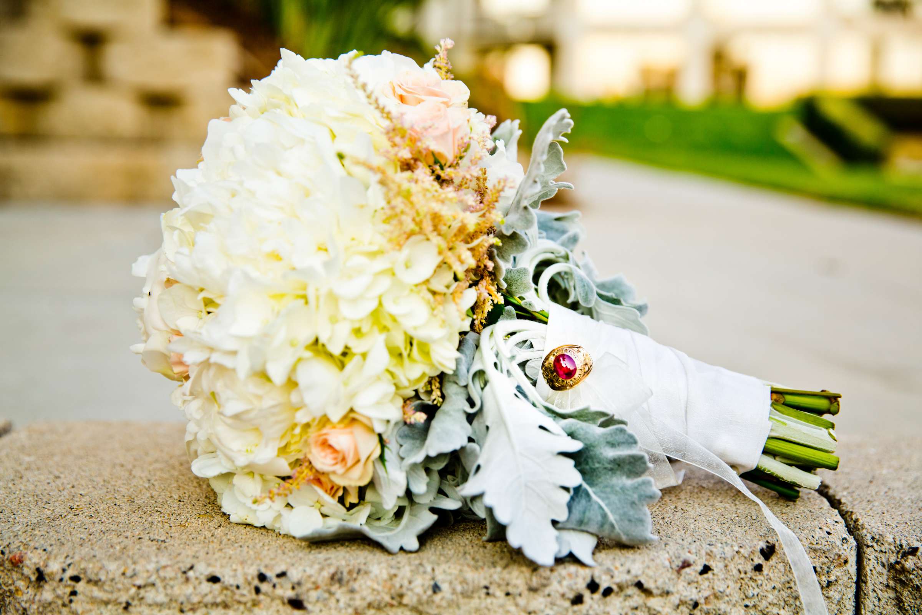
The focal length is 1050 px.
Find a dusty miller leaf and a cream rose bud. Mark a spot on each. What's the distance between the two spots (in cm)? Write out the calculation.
Dusty miller leaf: pixel (522, 464), depth ≈ 46.0 cm
Cream rose bud: pixel (432, 109), depth ≈ 48.2 cm
Gap across the image ≈ 16.5 cm
Depth gap = 48.2 − 46.0 = 2.2 cm
Total distance = √(gap across the image² + depth gap²) = √(16.5² + 2.2²) = 16.6 cm
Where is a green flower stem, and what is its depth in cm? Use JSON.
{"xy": [801, 454], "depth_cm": 53.8}
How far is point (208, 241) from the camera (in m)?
0.469
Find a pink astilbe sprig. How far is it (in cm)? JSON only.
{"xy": [443, 196], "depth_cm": 46.5}
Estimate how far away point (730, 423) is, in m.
0.531
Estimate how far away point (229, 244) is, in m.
0.460
